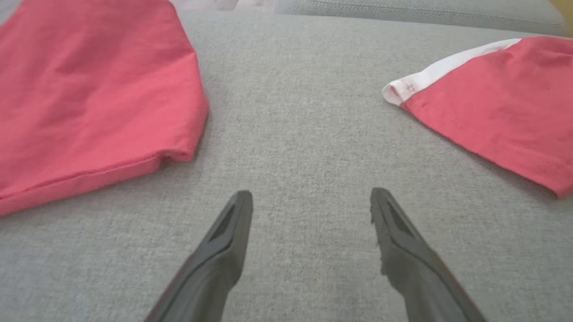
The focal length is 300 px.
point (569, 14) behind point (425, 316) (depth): 496 millimeters
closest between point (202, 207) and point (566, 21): Point (202, 207)
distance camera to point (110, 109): 185 millimeters
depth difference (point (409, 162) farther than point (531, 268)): 45 millimeters
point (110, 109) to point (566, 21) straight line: 782 millimeters
